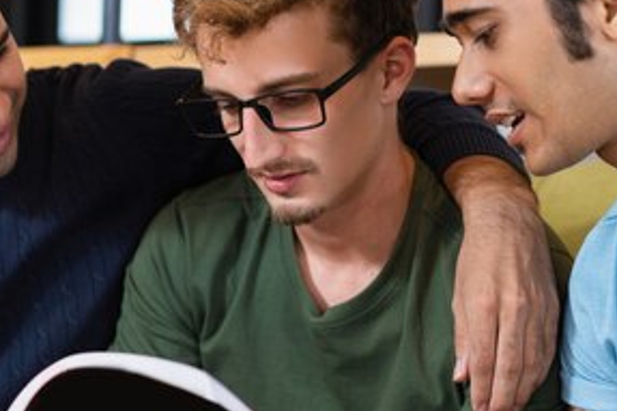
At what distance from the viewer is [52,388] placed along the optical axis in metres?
1.20

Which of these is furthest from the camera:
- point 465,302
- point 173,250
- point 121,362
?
point 173,250

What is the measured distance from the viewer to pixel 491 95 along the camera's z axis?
143cm

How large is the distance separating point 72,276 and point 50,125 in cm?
17

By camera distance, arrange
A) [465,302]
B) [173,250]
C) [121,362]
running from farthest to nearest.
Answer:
[173,250] → [465,302] → [121,362]

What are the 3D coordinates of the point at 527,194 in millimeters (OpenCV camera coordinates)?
(194, -9, 1602)

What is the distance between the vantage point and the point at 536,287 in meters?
1.48

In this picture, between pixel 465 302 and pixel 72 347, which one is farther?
pixel 72 347

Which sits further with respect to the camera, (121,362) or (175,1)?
(175,1)

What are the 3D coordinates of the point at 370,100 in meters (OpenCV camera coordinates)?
(0.06, -0.10, 1.65)

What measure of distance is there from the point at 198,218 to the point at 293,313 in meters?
0.15

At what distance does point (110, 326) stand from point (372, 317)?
35 centimetres

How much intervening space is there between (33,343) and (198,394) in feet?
2.24

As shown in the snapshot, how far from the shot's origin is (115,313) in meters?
1.85

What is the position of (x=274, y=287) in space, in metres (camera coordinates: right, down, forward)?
(-0.03, 0.08, 1.68)

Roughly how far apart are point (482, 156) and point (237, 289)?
262 mm

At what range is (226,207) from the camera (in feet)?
5.72

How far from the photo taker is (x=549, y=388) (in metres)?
1.52

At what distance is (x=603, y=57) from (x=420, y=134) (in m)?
0.39

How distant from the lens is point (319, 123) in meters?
1.59

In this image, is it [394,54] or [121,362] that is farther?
[394,54]

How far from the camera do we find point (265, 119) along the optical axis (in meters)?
1.59

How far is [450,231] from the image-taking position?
5.40 feet
